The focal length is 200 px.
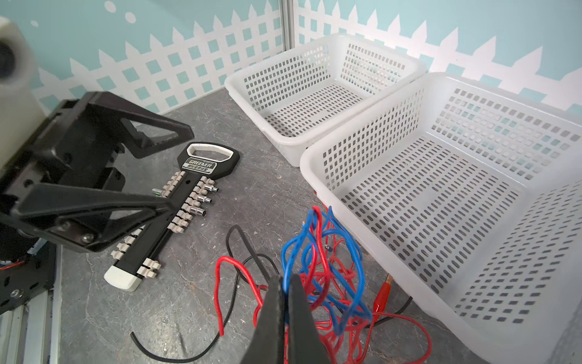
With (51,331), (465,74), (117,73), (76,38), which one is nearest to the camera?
(51,331)

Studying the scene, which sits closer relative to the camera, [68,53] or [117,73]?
[68,53]

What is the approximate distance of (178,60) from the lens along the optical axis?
59.3cm

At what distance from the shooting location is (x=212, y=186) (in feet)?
1.27

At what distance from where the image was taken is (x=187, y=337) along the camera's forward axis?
257mm

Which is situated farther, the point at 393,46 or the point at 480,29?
the point at 393,46

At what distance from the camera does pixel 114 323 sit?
274 millimetres

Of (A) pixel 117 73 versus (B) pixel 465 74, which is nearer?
(B) pixel 465 74

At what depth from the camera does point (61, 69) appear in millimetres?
470

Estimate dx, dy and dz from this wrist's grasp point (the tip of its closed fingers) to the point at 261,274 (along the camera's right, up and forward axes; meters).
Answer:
(-0.034, -0.086, 0.199)

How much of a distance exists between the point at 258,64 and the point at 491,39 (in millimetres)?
425

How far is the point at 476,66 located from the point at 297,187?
386mm

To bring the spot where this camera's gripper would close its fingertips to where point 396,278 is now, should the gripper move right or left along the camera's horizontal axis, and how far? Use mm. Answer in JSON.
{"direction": "right", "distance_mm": 101}

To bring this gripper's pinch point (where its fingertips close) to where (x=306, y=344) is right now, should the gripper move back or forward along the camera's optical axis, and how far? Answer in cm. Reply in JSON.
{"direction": "back", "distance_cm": 3.4}

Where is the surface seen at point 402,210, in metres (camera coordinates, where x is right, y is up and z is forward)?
(0.186, -0.054, 0.325)

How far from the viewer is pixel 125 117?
183mm

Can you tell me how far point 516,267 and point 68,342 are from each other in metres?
0.55

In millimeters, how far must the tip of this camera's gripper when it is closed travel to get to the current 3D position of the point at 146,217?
130

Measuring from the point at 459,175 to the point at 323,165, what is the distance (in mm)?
253

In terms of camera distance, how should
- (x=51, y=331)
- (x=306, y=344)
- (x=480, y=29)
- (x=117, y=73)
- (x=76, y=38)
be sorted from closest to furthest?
(x=306, y=344) → (x=51, y=331) → (x=480, y=29) → (x=76, y=38) → (x=117, y=73)

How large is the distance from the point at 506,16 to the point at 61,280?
79.1 cm

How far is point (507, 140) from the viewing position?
0.33 m

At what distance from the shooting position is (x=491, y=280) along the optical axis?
229 millimetres

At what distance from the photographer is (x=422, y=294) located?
0.17 meters

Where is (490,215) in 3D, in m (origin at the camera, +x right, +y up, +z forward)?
(0.309, -0.060, 0.308)

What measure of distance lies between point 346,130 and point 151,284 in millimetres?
359

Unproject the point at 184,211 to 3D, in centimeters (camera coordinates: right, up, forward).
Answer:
(-18.0, -6.4, 36.4)
